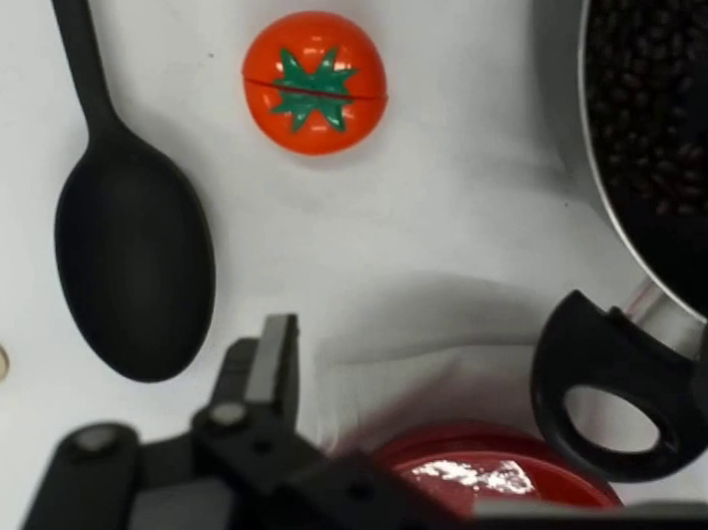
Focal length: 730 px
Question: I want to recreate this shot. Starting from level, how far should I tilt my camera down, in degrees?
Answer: 65

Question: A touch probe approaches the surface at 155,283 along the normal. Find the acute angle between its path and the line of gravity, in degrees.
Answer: 13

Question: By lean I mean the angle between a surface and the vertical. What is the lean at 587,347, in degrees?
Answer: 66

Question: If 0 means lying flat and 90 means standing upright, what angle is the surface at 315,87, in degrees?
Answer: 4

